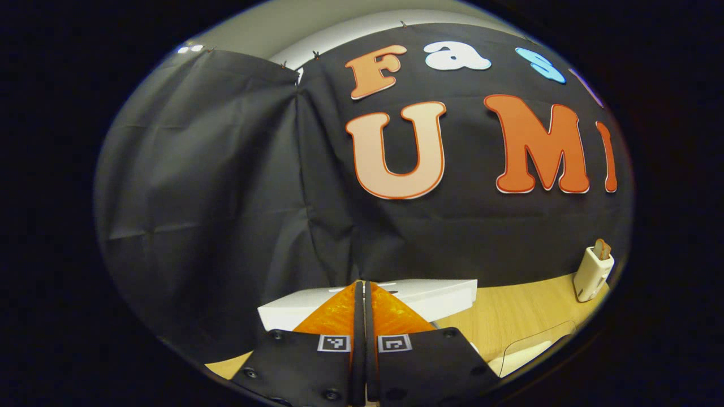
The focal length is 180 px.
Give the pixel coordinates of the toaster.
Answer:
(591, 274)

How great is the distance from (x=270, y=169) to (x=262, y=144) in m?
0.127

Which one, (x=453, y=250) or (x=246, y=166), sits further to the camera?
(x=246, y=166)

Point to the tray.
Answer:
[531,347]

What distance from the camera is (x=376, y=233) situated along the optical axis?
613 millimetres

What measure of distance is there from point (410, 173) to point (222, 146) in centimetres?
63.2

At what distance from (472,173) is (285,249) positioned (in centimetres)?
68.0

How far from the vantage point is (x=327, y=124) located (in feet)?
2.221

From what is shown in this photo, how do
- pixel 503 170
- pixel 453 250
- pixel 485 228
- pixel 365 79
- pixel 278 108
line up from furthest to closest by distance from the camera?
pixel 278 108 > pixel 365 79 > pixel 453 250 > pixel 485 228 > pixel 503 170

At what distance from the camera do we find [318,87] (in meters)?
0.695

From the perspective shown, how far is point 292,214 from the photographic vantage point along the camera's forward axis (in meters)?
0.676

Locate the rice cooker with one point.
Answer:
[441, 297]

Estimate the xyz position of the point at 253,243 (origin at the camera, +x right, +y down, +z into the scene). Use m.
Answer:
(-0.390, 0.151, 0.563)

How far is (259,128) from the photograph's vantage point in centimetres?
58.8

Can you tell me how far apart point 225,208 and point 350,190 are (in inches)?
17.88

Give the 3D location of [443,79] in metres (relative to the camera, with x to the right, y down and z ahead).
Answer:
(0.243, -0.426, 0.362)

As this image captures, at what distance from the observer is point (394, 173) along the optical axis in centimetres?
50.0

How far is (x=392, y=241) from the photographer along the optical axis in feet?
1.868

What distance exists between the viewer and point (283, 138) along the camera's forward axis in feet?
2.271

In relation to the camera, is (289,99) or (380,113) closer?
(380,113)
